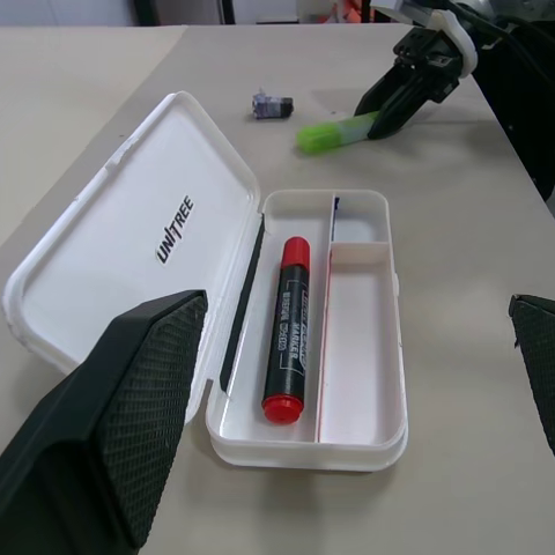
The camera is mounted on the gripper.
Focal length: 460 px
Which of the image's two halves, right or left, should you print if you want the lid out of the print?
right
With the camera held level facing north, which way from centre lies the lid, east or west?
west
